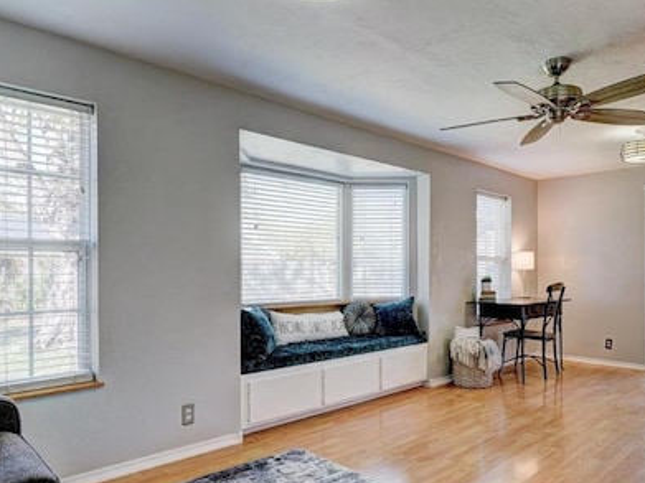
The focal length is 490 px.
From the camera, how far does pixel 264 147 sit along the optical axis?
3932 mm

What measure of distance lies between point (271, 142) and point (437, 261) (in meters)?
2.14

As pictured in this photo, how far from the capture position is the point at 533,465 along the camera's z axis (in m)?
2.76

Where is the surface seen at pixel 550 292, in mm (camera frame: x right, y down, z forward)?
(2458, 555, 5097)

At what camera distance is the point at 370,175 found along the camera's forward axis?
4.93 m

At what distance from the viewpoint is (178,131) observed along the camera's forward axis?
10.3 ft

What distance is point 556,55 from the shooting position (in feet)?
8.98

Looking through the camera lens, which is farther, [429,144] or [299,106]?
[429,144]

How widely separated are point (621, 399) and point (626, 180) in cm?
273

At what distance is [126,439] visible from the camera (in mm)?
2821

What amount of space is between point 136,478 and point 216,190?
1.79 metres

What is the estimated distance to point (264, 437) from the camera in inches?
134

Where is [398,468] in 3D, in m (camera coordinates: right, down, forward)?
(0.45, 1.34, 2.78)

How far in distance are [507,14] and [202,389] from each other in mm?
2745

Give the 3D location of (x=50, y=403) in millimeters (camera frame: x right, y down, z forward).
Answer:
(-1402, 843, 2586)

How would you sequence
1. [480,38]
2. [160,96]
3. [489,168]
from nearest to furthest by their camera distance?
1. [480,38]
2. [160,96]
3. [489,168]

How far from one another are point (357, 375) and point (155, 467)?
179 centimetres

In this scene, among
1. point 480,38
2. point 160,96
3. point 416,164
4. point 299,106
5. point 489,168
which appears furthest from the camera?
point 489,168

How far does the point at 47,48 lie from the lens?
106 inches

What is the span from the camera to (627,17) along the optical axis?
7.63ft

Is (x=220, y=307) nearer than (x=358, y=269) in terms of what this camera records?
Yes

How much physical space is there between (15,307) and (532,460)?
3.02 m

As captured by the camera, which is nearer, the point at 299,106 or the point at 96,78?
the point at 96,78
